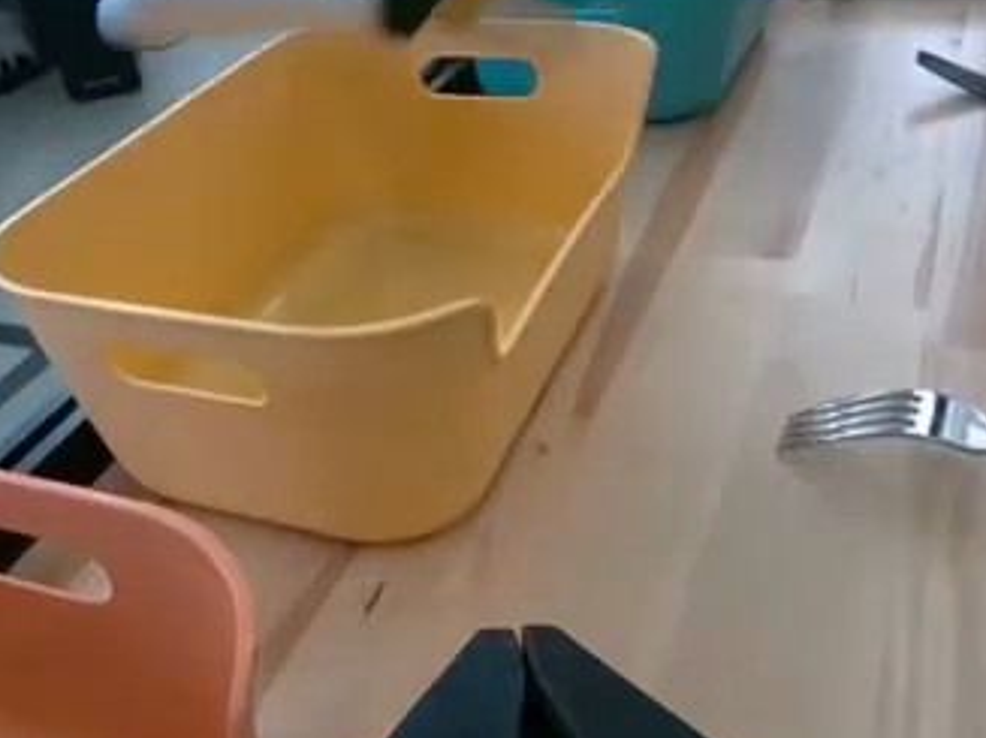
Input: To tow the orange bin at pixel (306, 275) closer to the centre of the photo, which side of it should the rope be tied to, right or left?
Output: right
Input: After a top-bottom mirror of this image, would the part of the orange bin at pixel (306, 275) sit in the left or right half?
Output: left
